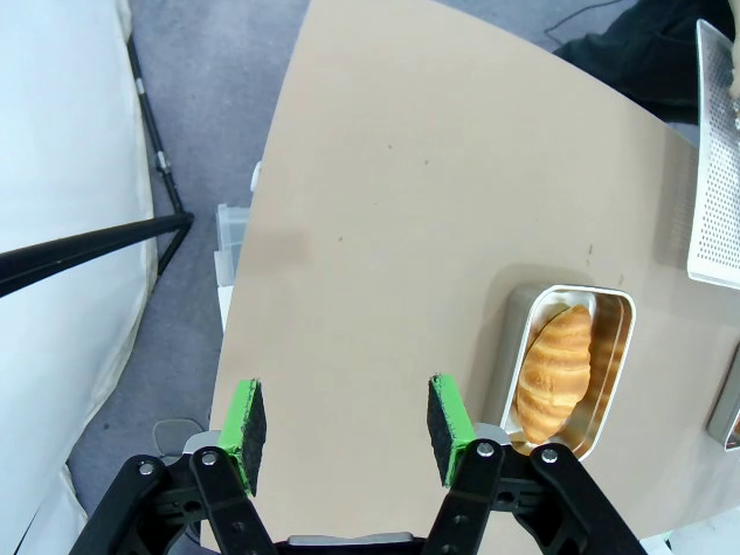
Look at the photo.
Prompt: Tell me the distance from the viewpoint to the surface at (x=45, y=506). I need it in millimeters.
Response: 1055 millimeters

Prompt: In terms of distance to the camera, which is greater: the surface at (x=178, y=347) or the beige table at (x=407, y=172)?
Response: the surface at (x=178, y=347)

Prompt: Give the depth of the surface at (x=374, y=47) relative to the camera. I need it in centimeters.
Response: 33.1 centimeters

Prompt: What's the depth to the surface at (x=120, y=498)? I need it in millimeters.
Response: 81 millimeters

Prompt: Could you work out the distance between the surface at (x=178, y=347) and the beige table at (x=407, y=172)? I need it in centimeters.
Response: 126.9 centimeters

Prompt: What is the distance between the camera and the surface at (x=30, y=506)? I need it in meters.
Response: 0.786 meters

